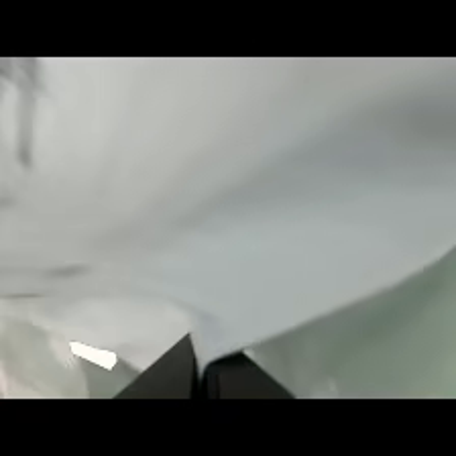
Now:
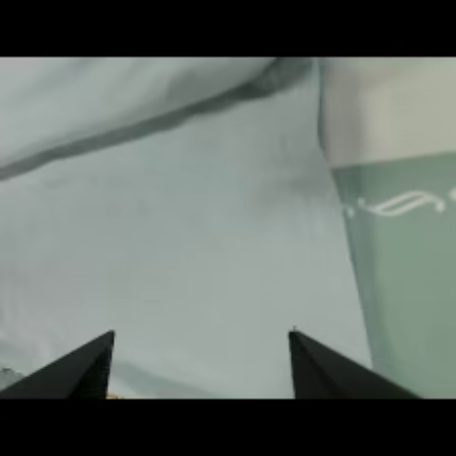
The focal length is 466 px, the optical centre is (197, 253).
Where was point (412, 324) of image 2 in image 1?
out of view
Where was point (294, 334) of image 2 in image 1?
on the gripper
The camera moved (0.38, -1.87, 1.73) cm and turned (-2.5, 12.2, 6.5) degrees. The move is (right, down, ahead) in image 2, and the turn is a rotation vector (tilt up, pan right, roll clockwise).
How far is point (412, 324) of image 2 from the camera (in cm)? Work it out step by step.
In image 1: out of view, so can't triangulate
Depth ≈ 21.3 cm
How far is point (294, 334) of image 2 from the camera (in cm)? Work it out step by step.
In image 1: it moves with the camera, so can't triangulate
Depth ≈ 19.2 cm
